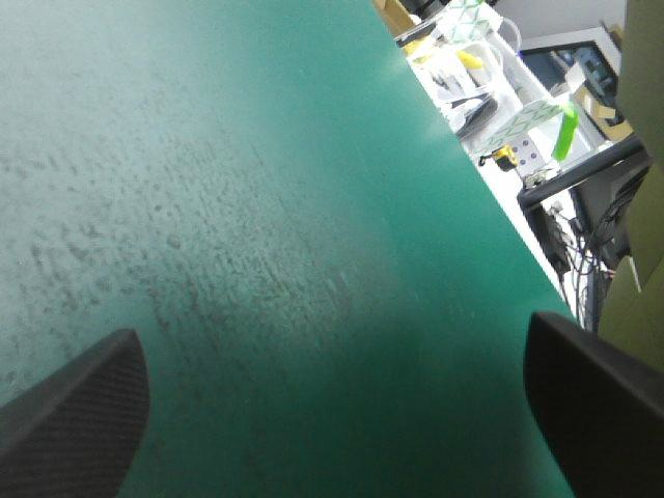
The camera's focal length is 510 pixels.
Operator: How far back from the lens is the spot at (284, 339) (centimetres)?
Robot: 34.4
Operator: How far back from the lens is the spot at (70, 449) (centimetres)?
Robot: 8.8
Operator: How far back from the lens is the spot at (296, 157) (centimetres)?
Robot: 46.2
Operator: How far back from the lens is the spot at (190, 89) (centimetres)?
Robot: 40.0
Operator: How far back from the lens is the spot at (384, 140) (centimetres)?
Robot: 61.9
